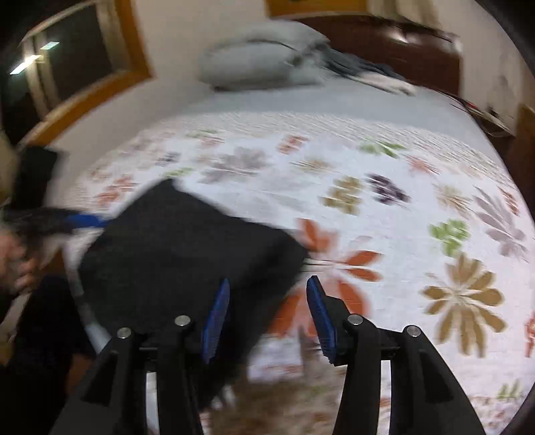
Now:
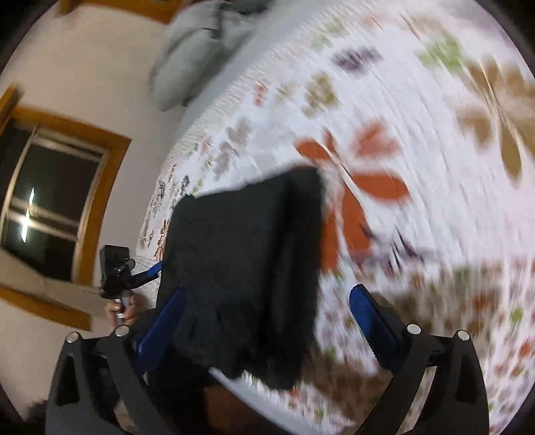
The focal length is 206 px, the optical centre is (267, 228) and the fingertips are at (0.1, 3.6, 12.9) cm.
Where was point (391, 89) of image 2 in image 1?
[398, 234]
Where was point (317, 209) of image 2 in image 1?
[290, 281]
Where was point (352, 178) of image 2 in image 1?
[332, 279]
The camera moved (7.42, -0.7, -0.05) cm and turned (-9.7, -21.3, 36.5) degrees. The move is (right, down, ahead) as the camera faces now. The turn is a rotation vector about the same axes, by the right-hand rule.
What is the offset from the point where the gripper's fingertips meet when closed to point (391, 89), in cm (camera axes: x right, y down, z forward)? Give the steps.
Match in image 1: (398, 234)
Lens distortion: too large to triangulate
Depth ≈ 15.3 cm
Right of the camera ≈ 13.3 cm
Down from the camera ≈ -14.8 cm
From the fingertips = (right, down, depth) − fingertips = (13.3, -14.8, 15.3) − (0.1, 3.6, 12.9) = (13.2, -18.4, 2.4) cm
If I closed now, would that point be between the fingertips? no
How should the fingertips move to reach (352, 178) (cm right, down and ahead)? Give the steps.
Match in image 1: (332, 279)
Lens distortion: small
With the camera's turn undone = (332, 279) rotated by (9.7, 21.3, -36.5) degrees = (438, 166)
Shift in x = 438 − 352 = 86 px
Pixels from centre = 438 − 267 = 171 px
Depth = (focal length × move right − pixels from centre × move ahead) / shift = (206 × 7.42 − 171 × (-0.05)) / 86 = (1528.52 − (-8.55)) / 86 = 1537.07 / 86 = 17.9 cm
Right of the camera ≈ 8.1 cm
Down from the camera ≈ -4.7 cm
From the fingertips = (right, down, depth) − fingertips = (8.1, -4.7, 17.9) − (0.1, 3.6, 12.9) = (8.0, -8.3, 5.0) cm
If I closed now, would that point be between the fingertips? no
